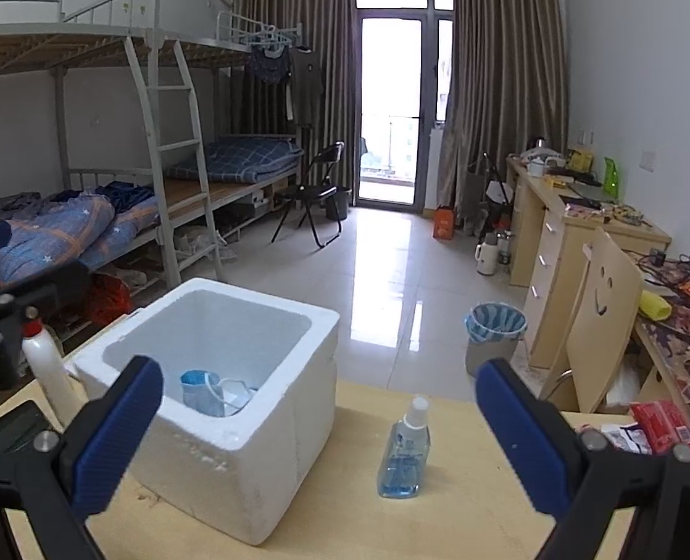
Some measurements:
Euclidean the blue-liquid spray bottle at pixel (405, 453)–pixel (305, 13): 13 ft
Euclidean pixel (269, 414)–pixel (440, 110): 12 ft
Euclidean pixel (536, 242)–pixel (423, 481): 7 ft
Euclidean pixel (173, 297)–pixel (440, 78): 12 ft
